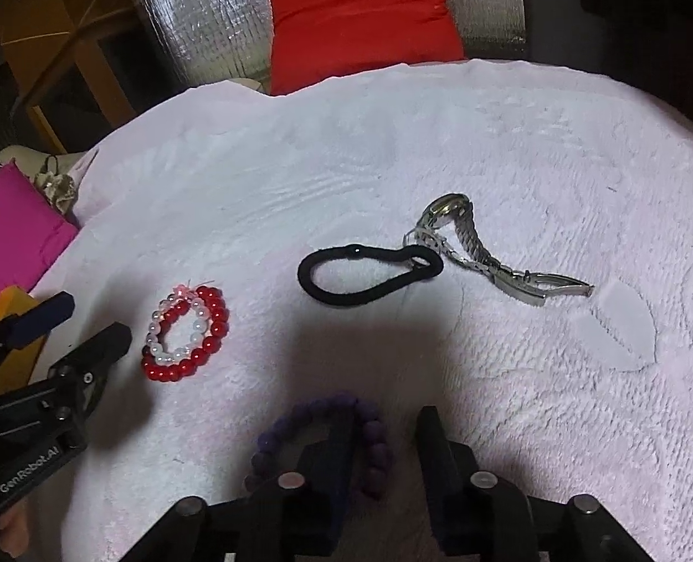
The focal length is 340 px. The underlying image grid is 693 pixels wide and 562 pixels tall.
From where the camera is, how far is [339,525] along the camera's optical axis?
0.067 m

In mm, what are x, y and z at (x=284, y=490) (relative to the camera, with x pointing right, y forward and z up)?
(-16, 70, -49)

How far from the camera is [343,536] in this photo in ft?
0.309

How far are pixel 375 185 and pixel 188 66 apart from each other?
0.991 metres

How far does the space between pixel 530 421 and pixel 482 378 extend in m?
0.025

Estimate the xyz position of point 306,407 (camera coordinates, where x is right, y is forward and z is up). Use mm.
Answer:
(-17, 130, -51)

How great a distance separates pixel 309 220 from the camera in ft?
0.684

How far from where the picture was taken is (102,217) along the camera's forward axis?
1.484 ft

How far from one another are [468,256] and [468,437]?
0.087 metres

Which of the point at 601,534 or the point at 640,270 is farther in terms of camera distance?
the point at 640,270

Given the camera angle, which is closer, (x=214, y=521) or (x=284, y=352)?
(x=214, y=521)

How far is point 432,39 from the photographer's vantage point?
0.529 metres

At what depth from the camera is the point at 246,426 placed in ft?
0.438

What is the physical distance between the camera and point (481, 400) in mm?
114

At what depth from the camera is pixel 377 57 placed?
55.3cm

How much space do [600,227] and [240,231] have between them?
0.225 metres

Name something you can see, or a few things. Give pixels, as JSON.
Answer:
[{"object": "purple bracelet", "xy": [371, 449]}]

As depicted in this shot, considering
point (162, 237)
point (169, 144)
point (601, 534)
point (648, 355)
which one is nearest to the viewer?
point (601, 534)
